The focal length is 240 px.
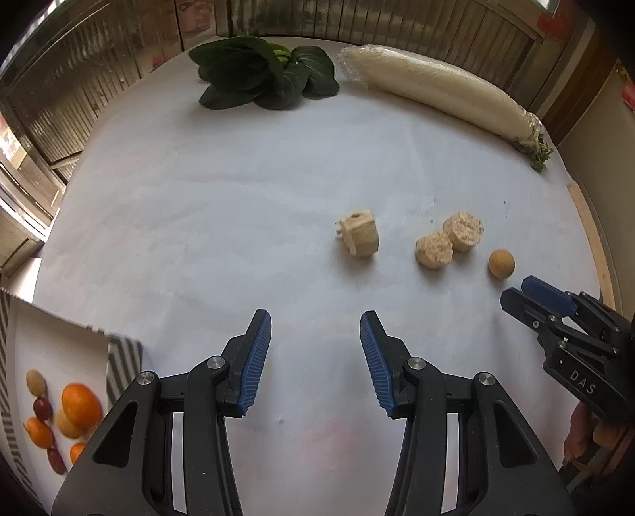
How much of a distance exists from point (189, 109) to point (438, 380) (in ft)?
1.049

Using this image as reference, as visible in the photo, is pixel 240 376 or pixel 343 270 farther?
pixel 343 270

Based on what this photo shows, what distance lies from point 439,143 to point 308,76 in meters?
0.161

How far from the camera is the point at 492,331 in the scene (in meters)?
0.147

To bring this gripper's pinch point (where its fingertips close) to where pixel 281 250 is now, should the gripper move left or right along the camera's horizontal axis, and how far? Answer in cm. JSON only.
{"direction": "left", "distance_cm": 2.1}

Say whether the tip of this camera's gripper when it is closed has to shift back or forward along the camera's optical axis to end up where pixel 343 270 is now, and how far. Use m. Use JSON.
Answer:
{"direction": "forward", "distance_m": 0.026}

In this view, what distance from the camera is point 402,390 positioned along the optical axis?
6.8 cm

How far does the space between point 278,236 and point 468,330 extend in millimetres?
151

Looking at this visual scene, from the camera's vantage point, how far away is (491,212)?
0.189 meters

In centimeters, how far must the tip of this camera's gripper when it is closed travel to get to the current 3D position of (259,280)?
4.5

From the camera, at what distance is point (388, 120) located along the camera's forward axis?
0.222 meters

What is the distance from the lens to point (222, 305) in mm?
142

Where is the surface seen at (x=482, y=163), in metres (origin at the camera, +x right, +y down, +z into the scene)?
(0.192, -0.110, 0.216)

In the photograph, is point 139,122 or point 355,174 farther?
point 139,122

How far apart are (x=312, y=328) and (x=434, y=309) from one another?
0.084m

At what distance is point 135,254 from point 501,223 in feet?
1.053

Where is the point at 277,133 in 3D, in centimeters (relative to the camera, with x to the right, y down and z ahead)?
(-3.4, -11.6, 20.2)

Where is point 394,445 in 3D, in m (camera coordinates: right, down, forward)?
(0.050, 0.117, 0.115)

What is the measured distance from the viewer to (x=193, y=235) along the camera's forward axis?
158mm

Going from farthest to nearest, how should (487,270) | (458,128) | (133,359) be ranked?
(458,128), (487,270), (133,359)

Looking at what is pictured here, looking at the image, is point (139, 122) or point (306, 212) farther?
point (139, 122)

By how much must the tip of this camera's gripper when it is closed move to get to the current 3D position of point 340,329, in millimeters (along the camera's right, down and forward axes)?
(16, 7, 12)

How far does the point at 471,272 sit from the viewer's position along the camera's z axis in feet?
0.536

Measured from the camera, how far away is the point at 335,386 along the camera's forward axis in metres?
0.129

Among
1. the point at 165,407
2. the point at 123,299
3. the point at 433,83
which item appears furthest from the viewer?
the point at 433,83

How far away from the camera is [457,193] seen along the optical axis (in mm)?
192

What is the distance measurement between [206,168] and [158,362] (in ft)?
0.505
